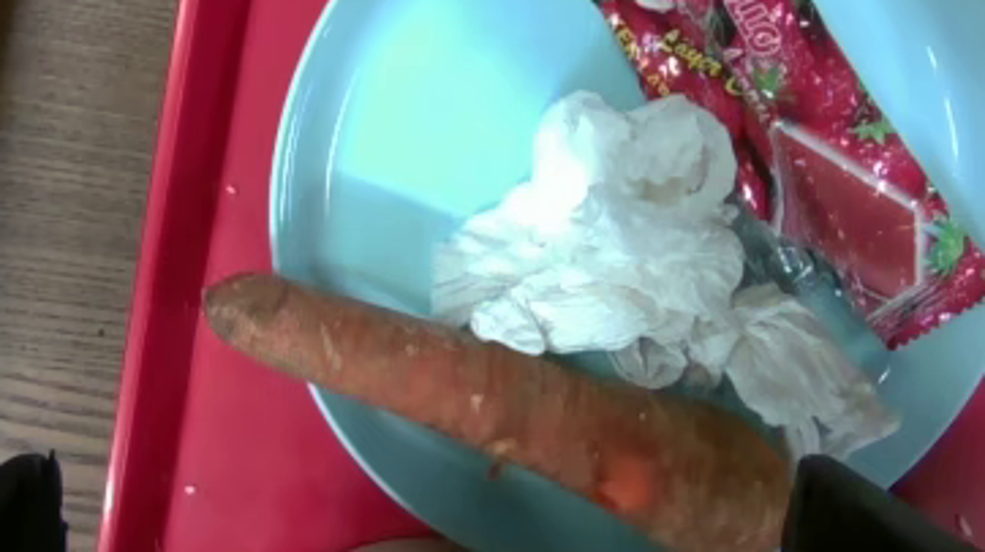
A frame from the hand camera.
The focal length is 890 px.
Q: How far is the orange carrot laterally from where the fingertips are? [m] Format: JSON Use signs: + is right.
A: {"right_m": 0.051}
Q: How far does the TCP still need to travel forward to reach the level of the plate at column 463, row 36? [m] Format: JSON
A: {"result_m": 0.132}
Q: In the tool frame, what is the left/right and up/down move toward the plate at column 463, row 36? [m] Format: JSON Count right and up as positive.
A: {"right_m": 0.008, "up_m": 0.013}
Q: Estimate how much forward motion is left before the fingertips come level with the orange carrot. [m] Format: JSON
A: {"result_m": 0.076}
